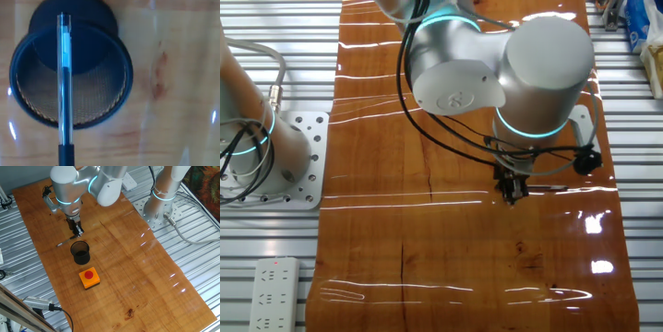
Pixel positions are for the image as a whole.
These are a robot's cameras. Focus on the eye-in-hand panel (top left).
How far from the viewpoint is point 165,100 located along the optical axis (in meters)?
0.401

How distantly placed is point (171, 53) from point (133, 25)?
45 mm

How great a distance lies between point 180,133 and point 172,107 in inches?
1.31

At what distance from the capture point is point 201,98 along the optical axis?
401mm

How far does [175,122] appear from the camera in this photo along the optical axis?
16.24 inches

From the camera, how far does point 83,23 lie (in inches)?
10.48

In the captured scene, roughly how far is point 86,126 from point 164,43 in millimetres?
119

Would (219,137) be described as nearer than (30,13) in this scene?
No

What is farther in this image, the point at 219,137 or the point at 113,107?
the point at 219,137

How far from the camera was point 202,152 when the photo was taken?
430 mm

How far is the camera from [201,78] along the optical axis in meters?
0.391

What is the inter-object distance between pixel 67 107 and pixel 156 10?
21.1cm

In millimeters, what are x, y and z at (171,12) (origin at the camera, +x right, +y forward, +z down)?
(53, 362, -61)

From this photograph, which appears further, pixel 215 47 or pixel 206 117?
pixel 206 117

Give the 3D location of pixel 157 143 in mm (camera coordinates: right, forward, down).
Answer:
(49, 423, 62)

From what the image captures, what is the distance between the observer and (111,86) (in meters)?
0.322

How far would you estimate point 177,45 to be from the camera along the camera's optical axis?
37.6cm
